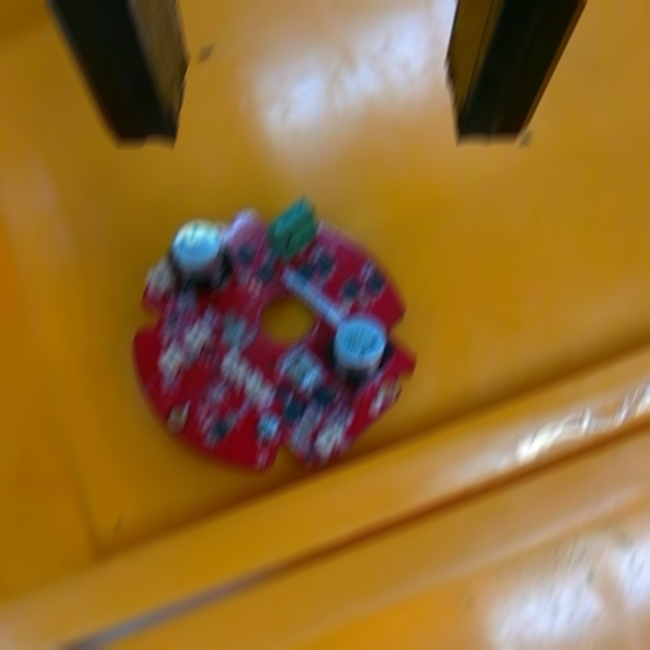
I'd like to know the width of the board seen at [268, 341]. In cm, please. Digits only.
9.2
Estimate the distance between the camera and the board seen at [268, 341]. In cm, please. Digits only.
20.7
